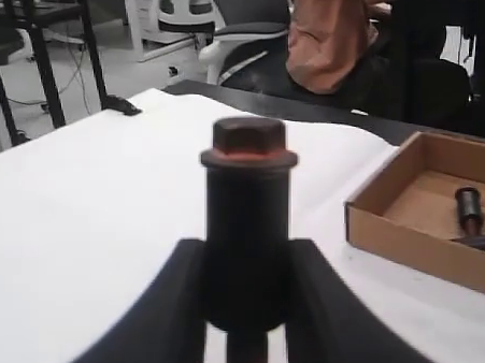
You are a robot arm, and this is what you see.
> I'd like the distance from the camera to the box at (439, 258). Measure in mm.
380
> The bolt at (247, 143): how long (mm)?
15
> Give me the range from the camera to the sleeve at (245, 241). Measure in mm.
106
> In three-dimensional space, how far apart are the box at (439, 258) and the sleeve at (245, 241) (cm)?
31.6
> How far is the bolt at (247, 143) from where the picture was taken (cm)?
11.0
